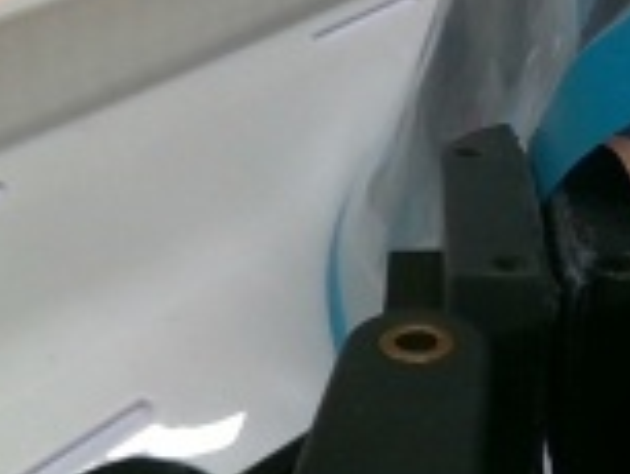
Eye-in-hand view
> Is the surface at (319,364) at less than 8 centimetres from the camera? Reply YES or NO.
NO.
> In terms of depth, which comes first from the camera: the surface at (253,232) or the surface at (578,253)?
The surface at (578,253).
> What's the camera depth reading for the surface at (615,344) in centimetres?
7.8 centimetres.
> Find the distance between the surface at (59,80) and the camera. (Unit: centimetres)
19.1 centimetres.
> The surface at (232,265) — depth in centimetres?
19.5 centimetres.
> How far into the scene is the surface at (302,146), counting from the camera in centimetres?
21.0 centimetres.
